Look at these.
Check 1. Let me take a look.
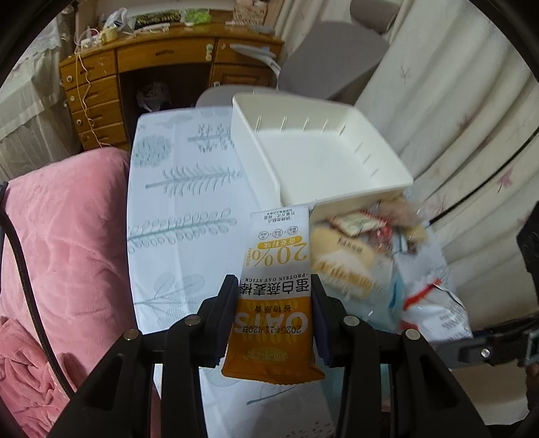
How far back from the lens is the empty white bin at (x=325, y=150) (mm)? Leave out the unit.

451

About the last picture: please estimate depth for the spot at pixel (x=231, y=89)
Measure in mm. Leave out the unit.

853

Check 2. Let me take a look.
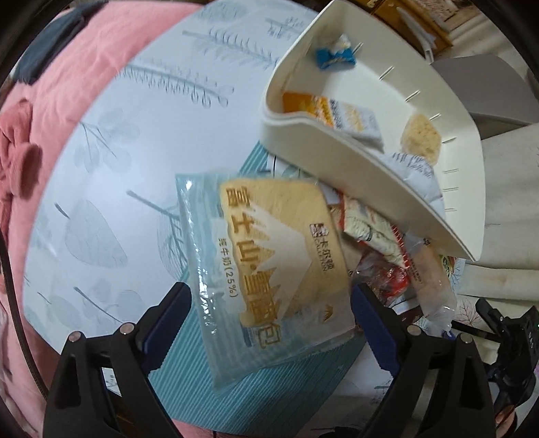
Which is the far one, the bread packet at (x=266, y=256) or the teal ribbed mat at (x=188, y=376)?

teal ribbed mat

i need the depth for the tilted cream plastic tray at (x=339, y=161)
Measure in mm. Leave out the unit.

148

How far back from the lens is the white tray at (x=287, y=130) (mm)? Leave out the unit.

135

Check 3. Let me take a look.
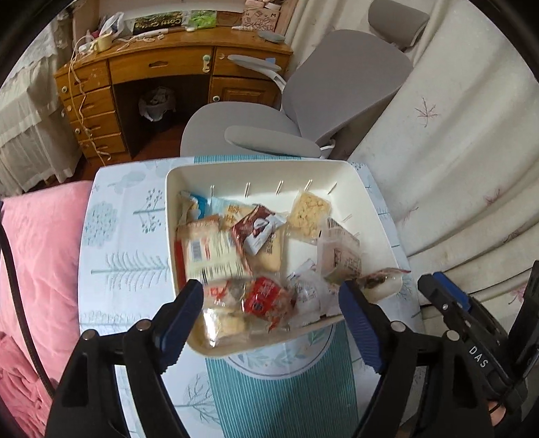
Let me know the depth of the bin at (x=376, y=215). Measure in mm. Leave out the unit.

320

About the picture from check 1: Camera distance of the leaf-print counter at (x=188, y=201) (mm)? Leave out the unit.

299

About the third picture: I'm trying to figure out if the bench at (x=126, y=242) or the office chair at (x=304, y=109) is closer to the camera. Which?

bench

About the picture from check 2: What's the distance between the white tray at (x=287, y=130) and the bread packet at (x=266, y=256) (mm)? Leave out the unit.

86

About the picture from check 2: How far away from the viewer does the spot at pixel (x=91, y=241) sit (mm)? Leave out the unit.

150

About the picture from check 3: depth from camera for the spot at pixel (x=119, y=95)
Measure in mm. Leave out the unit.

741

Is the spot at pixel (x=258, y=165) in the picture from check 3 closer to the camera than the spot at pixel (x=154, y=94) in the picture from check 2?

No.

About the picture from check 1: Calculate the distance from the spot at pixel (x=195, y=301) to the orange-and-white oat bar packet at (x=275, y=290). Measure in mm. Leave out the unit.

171

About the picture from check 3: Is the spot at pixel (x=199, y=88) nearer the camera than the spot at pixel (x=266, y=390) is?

No.

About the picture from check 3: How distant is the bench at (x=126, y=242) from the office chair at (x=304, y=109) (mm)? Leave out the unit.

666

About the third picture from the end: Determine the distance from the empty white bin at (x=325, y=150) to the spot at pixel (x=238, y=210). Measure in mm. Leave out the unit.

262

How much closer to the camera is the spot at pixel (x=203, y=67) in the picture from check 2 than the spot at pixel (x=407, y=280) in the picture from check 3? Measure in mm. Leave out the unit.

197

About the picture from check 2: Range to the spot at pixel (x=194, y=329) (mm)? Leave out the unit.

169

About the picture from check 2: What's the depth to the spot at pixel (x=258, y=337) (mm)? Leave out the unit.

116

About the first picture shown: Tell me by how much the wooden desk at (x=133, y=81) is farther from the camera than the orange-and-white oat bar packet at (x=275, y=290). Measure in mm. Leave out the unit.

789

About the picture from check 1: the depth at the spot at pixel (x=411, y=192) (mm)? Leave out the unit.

494

